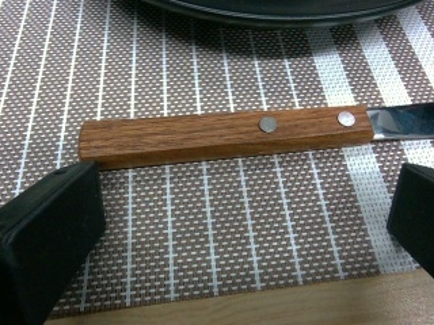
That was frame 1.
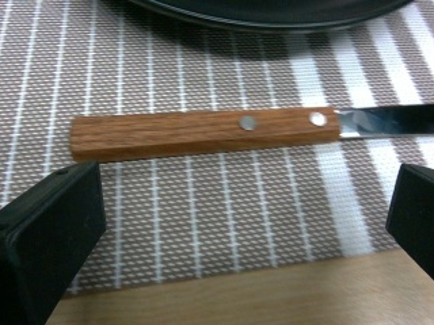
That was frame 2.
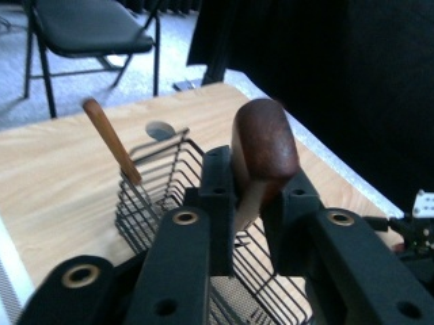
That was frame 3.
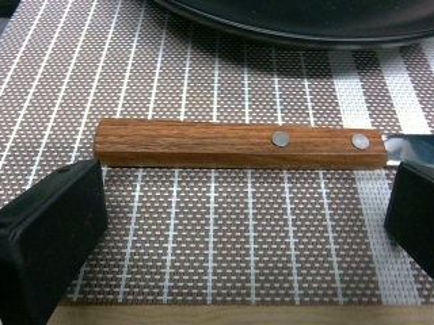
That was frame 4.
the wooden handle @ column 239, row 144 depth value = 3.9 inches
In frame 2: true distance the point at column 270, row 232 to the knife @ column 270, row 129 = 1.5 inches
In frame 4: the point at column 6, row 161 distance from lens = 4.2 inches
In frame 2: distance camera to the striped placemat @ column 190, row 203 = 4.2 inches
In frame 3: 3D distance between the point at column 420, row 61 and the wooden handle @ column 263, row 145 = 50.9 inches
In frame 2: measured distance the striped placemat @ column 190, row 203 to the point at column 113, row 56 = 3.0 inches
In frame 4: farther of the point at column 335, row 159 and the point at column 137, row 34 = the point at column 137, row 34
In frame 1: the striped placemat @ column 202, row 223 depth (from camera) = 3.8 inches
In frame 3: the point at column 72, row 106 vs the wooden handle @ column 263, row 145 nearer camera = the wooden handle @ column 263, row 145
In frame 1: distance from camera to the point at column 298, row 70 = 4.8 inches
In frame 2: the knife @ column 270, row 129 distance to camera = 4.3 inches
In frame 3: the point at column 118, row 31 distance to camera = 41.5 inches
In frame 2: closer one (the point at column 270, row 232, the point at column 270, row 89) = the point at column 270, row 232
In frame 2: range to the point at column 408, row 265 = 4.0 inches
